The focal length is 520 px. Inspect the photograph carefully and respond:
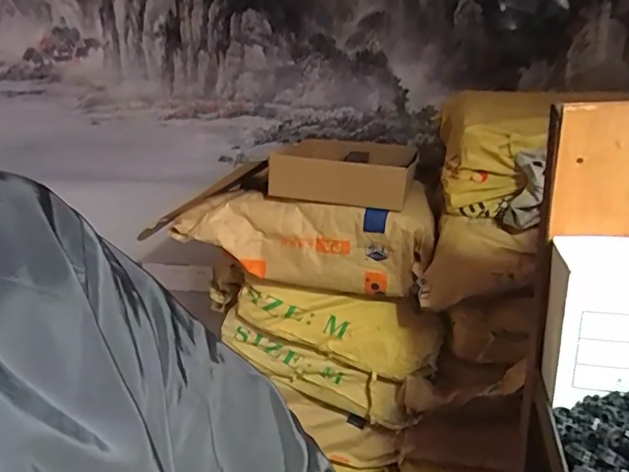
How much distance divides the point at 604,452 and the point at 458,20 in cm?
118.8

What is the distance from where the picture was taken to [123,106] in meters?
1.693

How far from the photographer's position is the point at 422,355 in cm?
106.1

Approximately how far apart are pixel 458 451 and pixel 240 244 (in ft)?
2.178

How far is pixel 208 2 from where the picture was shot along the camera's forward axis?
1.498m

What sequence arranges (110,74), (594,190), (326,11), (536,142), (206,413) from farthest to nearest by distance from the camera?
1. (110,74)
2. (326,11)
3. (536,142)
4. (594,190)
5. (206,413)

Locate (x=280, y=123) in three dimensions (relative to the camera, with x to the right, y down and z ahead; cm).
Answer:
(-10.2, -33.6, 156.9)

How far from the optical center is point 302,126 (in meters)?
1.546

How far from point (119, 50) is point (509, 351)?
4.590 feet

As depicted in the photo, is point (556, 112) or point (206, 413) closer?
point (206, 413)

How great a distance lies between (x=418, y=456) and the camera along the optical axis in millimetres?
1187

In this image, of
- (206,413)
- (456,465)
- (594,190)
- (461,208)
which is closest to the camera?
(206,413)

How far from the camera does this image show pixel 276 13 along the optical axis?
1462mm

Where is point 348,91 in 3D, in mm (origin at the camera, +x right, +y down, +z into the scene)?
(98, -418, 1517)

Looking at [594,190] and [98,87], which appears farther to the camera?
[98,87]

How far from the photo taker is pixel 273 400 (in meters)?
0.313

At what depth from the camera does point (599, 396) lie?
1.580ft

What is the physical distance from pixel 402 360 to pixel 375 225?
0.927 feet

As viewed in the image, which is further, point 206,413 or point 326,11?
point 326,11

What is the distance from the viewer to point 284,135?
1.581m

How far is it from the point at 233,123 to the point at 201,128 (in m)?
0.125

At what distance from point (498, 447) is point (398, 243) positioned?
0.521 metres

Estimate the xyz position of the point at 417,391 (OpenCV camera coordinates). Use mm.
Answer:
(196, 297, 1002)
